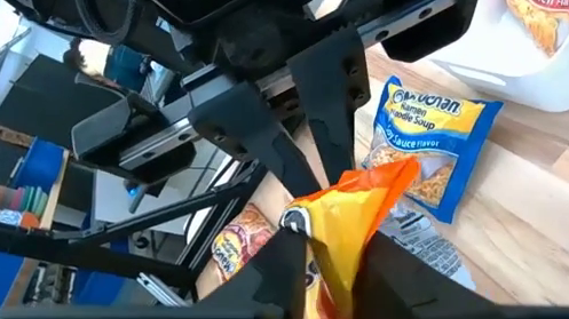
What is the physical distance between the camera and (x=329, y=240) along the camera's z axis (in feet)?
0.288

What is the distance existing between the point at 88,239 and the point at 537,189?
1.989ft

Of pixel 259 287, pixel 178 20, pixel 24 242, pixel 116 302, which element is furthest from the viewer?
pixel 116 302

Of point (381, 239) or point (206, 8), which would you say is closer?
point (381, 239)

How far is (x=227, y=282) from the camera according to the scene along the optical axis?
6.5 cm

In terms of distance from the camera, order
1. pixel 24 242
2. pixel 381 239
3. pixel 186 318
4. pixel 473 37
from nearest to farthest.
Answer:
pixel 186 318 → pixel 381 239 → pixel 473 37 → pixel 24 242

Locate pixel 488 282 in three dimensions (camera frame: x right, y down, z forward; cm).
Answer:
(17.0, 10.3, 30.4)

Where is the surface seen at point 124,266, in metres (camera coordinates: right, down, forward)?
(-0.277, 0.186, 0.638)

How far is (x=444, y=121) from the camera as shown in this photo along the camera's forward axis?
0.347 meters

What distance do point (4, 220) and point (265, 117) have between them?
87.52 inches

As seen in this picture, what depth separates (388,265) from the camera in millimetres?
73

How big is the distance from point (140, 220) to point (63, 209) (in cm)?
222.8

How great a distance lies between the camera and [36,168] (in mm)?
2318

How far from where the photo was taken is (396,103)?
1.338 feet

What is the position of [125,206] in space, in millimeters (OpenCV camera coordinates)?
(-1104, 327, 2576)

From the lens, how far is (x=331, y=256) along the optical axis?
0.088 metres

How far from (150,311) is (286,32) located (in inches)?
5.16

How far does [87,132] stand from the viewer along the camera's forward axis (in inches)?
6.87

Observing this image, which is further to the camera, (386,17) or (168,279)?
(168,279)

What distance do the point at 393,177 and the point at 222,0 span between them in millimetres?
96

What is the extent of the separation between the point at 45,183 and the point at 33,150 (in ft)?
1.171

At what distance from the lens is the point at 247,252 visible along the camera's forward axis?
534mm

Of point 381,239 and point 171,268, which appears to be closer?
point 381,239
